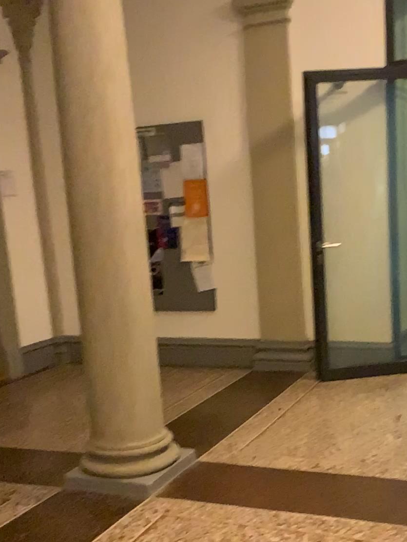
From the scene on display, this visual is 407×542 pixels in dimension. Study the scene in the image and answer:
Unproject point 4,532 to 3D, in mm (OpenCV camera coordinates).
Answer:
(-927, 1216, 3580)

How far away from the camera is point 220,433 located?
4.72 m

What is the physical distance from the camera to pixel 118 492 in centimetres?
390

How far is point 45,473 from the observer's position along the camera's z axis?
4.36m

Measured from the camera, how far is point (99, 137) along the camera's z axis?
3.86 metres

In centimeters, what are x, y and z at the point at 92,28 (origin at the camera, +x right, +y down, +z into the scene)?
(-53, -115, 383)

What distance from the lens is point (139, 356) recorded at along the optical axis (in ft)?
13.3

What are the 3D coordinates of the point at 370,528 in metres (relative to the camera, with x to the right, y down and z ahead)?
(0.73, 1.13, 3.31)

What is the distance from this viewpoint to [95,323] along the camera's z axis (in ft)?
13.0

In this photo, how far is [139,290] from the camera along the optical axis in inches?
158

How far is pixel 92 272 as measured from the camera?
13.0 feet

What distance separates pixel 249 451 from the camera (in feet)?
14.3
